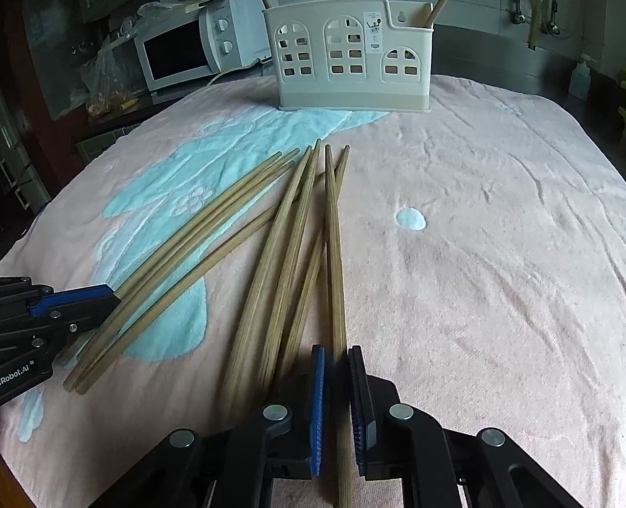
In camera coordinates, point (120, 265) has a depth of 0.195 meters.
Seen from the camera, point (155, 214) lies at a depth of 0.234 meters.
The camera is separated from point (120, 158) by 0.362 meters.
